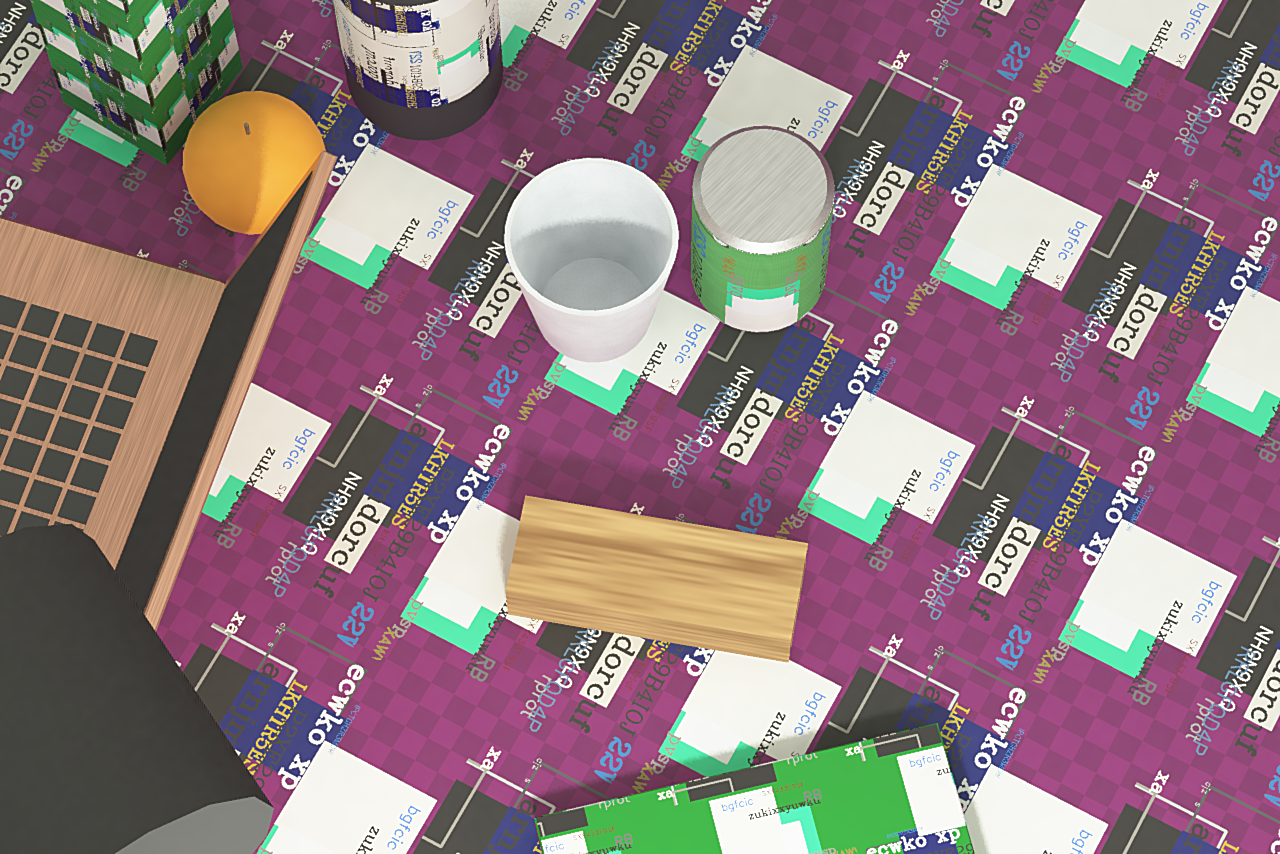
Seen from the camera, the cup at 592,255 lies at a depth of 203 cm.
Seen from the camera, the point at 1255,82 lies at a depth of 207 cm.
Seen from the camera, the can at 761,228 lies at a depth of 192 cm.
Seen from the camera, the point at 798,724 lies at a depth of 193 cm.
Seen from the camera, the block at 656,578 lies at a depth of 192 cm.
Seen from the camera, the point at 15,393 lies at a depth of 199 cm.
